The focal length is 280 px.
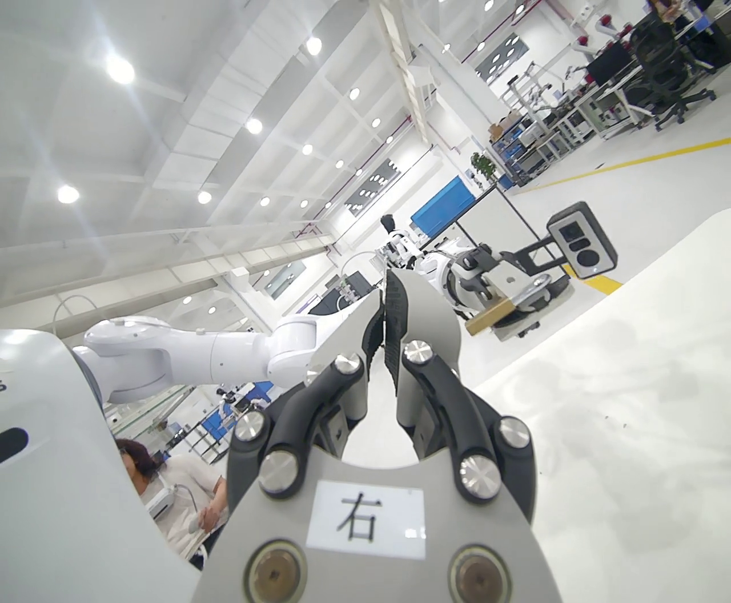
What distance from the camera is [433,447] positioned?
0.076 meters

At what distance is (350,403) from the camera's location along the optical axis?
8.5cm

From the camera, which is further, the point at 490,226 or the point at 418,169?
the point at 418,169

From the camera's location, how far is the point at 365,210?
603.5cm

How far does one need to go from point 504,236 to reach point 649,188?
1.440 metres

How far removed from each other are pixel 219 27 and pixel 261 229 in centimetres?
361.0

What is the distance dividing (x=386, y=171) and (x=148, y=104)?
4.584m

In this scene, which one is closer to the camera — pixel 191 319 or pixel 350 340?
pixel 350 340

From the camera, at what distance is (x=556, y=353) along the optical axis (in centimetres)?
43.9

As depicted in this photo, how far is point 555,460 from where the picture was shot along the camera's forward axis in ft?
0.989

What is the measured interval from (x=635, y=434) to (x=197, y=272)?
5.324 metres

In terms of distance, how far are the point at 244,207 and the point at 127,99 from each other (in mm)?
2446

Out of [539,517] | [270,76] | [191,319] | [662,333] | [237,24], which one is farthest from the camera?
[191,319]

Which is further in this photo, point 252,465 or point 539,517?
point 539,517

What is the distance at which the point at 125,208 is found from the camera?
9.872 feet

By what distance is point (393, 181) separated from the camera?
601.5 cm

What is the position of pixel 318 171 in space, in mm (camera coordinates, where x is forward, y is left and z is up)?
(5445, 1035, 2426)

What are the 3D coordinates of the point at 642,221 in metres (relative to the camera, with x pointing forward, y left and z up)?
(1.878, -1.954, 0.505)

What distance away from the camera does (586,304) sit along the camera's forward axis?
1675 millimetres

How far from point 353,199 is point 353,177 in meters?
0.500

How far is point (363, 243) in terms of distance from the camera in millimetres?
5993

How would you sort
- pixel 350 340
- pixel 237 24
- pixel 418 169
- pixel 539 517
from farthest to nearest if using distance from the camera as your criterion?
pixel 418 169 → pixel 237 24 → pixel 539 517 → pixel 350 340

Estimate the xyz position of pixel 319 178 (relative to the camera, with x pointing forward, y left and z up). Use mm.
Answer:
(5662, 1062, 2364)
